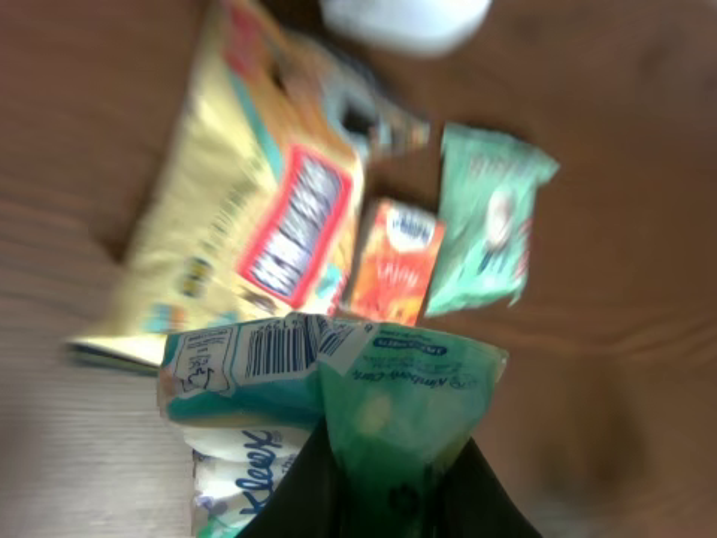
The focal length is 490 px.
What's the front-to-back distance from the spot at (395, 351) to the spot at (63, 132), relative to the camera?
16.9 centimeters
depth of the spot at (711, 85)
44.3 centimeters
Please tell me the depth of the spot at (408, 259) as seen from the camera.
31.1 centimeters
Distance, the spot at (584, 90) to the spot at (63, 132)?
36.5 centimeters
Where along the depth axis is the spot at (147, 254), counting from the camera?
23.9 centimeters
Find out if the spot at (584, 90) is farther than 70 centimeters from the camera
No
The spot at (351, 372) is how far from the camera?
8.1 centimeters
